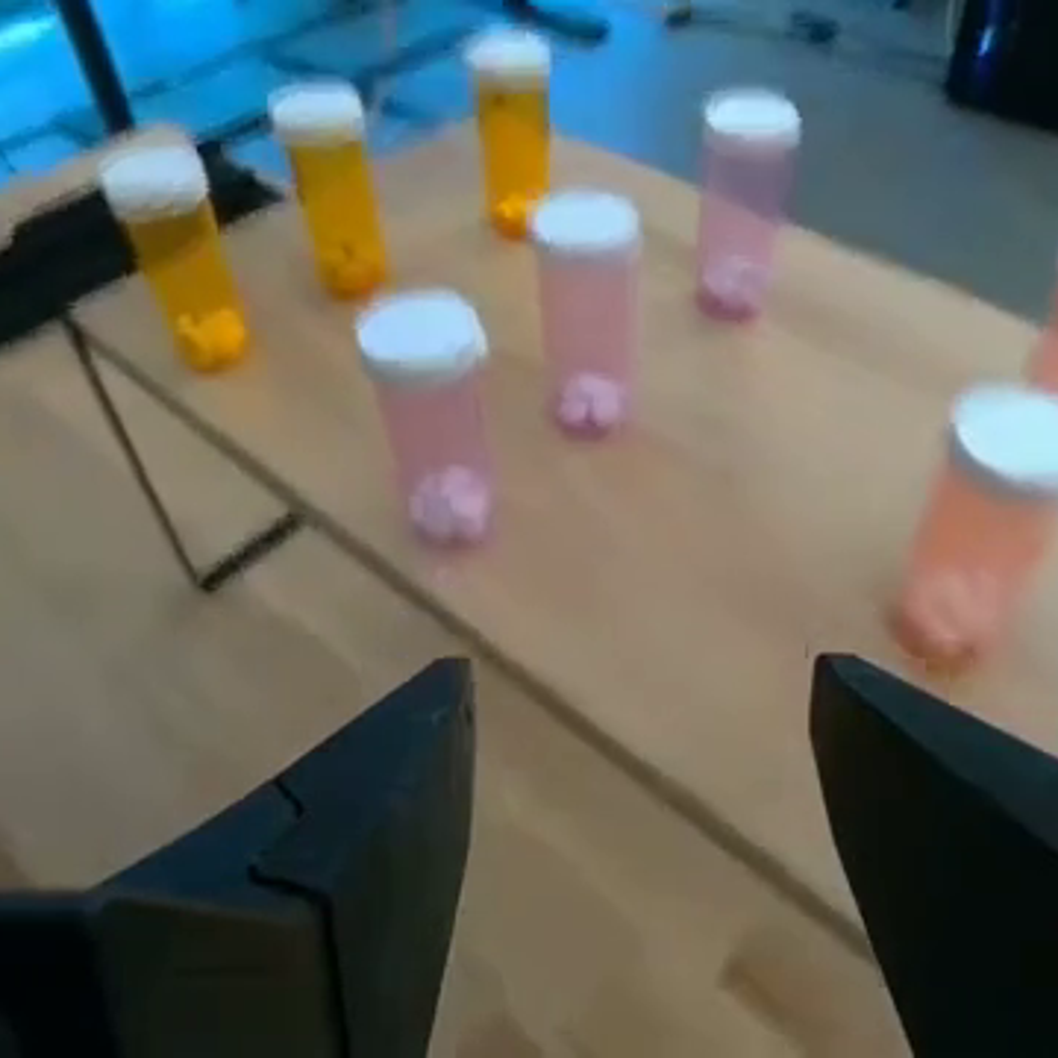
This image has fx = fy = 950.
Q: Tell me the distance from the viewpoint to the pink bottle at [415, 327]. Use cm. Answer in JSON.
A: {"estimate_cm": 20.1}
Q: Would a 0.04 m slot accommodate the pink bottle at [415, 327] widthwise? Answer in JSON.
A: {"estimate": true}
